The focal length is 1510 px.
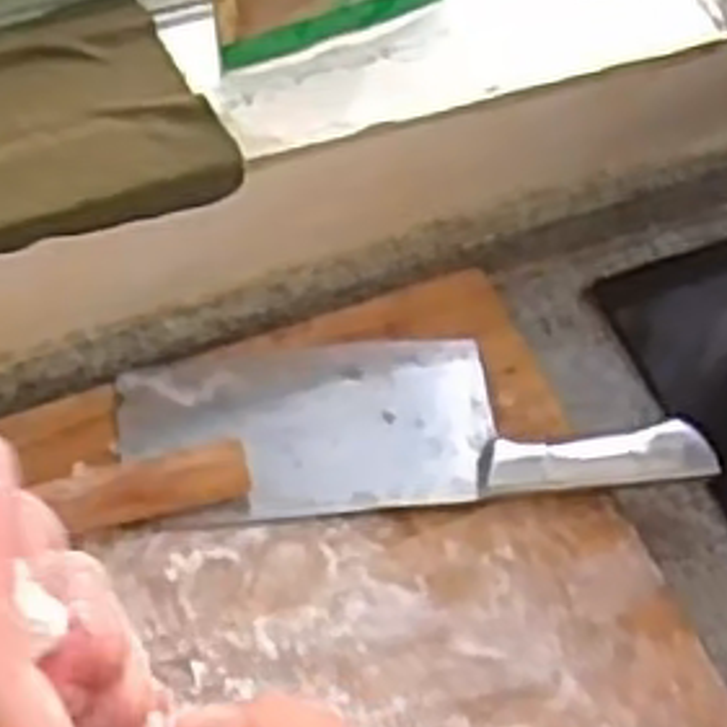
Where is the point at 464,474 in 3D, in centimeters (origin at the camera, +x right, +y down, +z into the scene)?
(4.8, 5.4, 73.5)

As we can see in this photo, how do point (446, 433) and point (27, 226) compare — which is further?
point (446, 433)

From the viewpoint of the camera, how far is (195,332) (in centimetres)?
75.6

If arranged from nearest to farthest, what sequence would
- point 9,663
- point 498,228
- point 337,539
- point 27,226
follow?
point 9,663, point 27,226, point 337,539, point 498,228

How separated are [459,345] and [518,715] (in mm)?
188

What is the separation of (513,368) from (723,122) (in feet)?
0.616

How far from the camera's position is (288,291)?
2.503ft

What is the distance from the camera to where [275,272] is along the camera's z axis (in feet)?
2.484

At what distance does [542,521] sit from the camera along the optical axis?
0.741m

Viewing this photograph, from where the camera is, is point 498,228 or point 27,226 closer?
point 27,226

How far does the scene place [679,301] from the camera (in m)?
1.225

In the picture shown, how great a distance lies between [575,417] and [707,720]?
0.576 ft

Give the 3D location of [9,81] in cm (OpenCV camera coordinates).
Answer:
(-15.8, -12.6, 66.2)

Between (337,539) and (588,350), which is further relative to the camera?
(588,350)

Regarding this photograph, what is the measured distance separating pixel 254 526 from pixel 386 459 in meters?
0.073

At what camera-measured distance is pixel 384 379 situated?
2.498ft

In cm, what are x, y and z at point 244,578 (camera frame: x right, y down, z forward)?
(-5.6, 10.0, 70.2)

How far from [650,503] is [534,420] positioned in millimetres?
74

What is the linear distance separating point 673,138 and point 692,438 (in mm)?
178

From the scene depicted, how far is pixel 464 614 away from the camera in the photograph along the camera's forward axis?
27.98 inches

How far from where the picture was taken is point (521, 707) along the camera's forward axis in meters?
0.692

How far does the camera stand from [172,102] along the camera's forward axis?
672 millimetres

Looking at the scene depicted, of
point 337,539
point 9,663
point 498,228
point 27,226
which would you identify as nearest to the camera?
point 9,663
